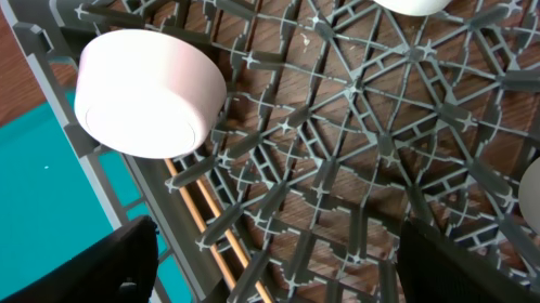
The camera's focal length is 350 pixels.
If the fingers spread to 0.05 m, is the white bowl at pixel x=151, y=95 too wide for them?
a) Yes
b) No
a)
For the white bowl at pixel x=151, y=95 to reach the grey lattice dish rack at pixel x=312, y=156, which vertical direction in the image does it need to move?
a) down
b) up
a)
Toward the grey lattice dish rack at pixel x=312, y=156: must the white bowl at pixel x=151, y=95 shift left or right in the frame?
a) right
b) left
a)
